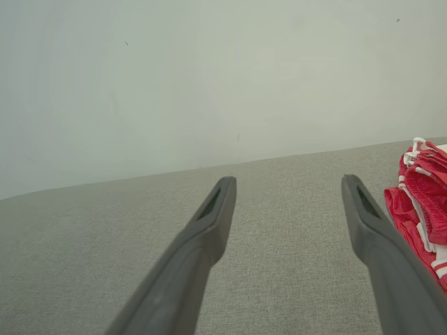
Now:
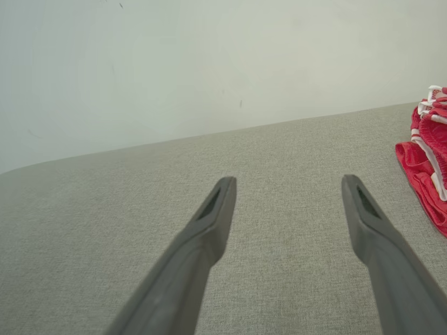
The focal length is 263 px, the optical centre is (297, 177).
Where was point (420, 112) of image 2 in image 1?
[405, 162]
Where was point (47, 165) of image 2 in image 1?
[45, 195]
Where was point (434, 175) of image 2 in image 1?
[419, 225]
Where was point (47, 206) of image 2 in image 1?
[42, 241]
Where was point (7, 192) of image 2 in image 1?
[3, 224]
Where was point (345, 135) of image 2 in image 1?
[337, 176]
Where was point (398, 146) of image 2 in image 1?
[387, 192]
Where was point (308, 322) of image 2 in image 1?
out of view
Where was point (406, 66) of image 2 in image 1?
[398, 105]
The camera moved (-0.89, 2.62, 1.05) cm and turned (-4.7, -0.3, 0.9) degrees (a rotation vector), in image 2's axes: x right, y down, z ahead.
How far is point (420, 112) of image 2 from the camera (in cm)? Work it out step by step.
Same point in image 1: (405, 162)
Lens distortion: small
Corrected for the turn = (405, 162) rotated by (4.7, 0.3, -0.9) degrees = (407, 138)
Disparity in y = 138 − 112 = 26 px
Pixels from centre = 138 − 177 = -39 px
Depth = (focal length × move down − pixels from centre × move ahead) ÷ disparity = (263 × 2.62 − (-39) × 1.05) ÷ 26 = (689.06 − (-40.95)) ÷ 26 = 730.01 ÷ 26 = 28.1 cm
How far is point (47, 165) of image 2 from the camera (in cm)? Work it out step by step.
Same point in image 1: (45, 195)
Lens distortion: too large to triangulate
Depth ≈ 48.8 cm
